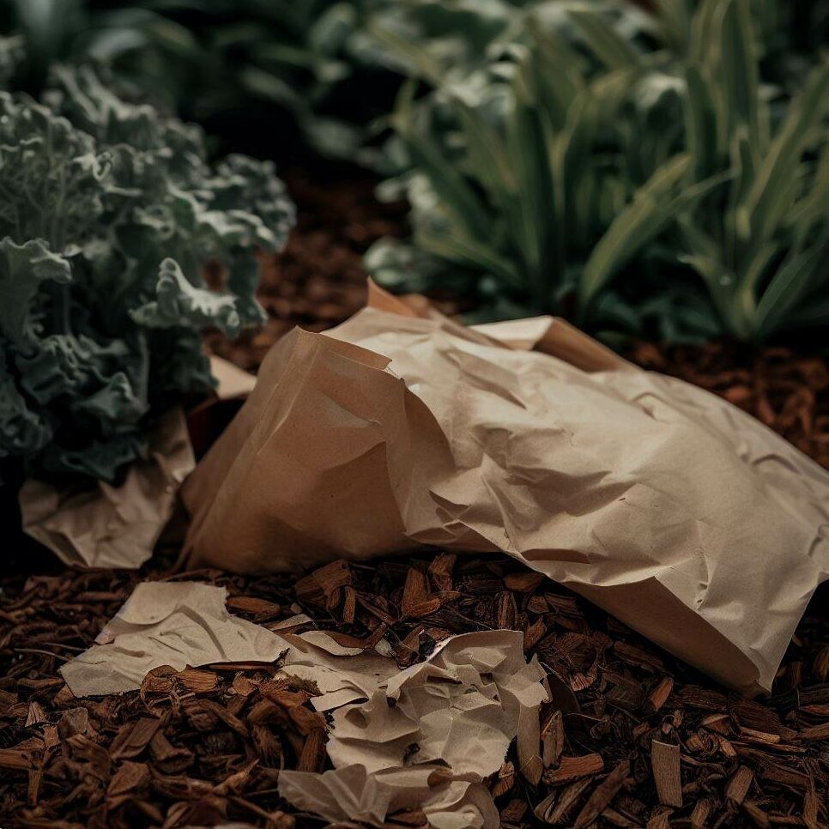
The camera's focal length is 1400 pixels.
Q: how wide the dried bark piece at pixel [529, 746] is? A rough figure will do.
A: That'd be about 14 mm.
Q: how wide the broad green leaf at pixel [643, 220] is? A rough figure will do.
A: That'd be about 34 mm.
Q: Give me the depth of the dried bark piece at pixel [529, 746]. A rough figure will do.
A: 827 mm or so.
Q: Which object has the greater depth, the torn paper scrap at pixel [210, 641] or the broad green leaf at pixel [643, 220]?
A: The broad green leaf is further.
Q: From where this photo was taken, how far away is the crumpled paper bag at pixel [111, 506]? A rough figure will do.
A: The crumpled paper bag at pixel [111, 506] sits about 990 mm away.
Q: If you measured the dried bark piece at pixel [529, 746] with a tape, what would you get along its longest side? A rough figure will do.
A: Estimated 45 mm.
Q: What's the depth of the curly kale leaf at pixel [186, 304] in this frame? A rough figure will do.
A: Its depth is about 951 mm.
